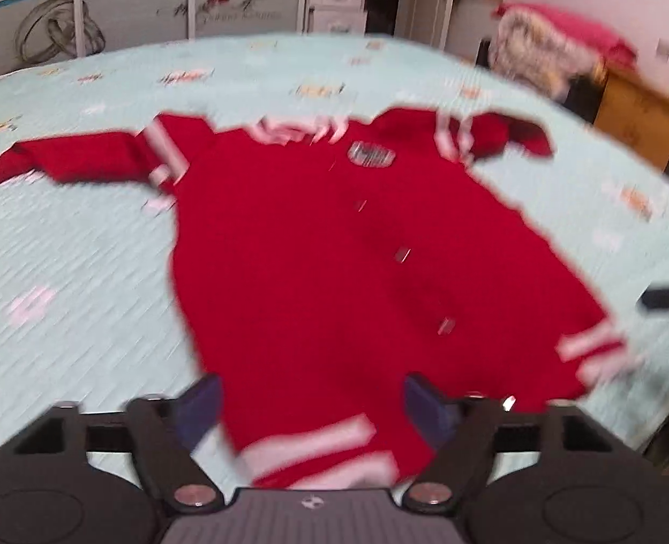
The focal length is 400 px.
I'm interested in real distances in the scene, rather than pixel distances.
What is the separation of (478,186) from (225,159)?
0.334 meters

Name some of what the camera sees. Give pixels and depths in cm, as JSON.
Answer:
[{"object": "light blue quilt", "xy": [51, 251], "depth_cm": 34.4}, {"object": "red knit cardigan", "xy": [319, 261], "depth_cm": 35.5}]

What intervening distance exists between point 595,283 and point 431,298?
231 mm

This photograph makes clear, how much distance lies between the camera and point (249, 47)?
1.144m

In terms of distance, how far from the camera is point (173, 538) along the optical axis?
0.051 metres

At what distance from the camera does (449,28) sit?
2573 millimetres

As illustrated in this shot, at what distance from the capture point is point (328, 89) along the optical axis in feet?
2.664

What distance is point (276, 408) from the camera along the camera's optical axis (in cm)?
23.8

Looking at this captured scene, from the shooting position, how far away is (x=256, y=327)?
0.288 meters

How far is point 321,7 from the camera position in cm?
213.5

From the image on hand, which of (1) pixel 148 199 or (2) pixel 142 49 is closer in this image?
(1) pixel 148 199

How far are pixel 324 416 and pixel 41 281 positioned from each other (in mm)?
295

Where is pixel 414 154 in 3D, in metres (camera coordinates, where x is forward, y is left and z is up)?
(0.566, -0.120, 0.174)

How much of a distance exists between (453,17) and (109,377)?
325.7cm

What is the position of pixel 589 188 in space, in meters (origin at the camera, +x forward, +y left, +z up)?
(0.605, -0.463, 0.152)

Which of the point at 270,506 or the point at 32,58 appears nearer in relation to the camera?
the point at 270,506

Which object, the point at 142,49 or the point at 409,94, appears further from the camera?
the point at 142,49

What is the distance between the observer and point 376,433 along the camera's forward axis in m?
0.237
